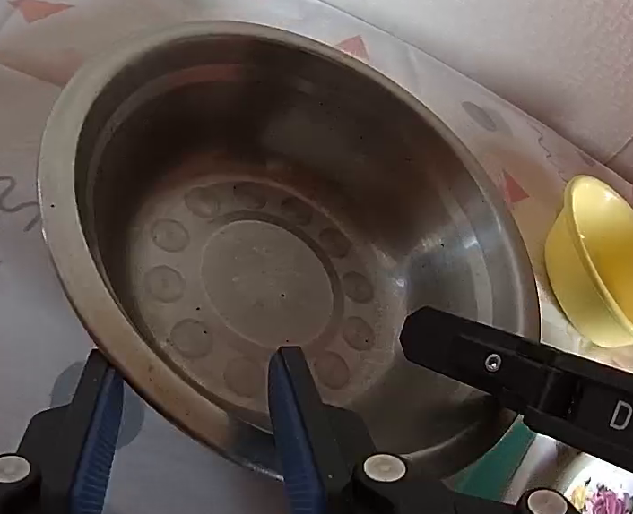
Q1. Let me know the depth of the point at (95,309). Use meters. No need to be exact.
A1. Estimated at 0.11 m.

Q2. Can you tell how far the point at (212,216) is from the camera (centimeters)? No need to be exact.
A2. Somewhere near 21 cm.

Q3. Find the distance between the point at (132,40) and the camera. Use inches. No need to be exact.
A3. That's 6 in.

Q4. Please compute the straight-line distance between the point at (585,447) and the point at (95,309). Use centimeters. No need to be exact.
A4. approx 11 cm

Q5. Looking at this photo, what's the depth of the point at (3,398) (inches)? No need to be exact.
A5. Close to 6 in.

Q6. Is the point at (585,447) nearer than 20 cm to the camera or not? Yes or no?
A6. Yes

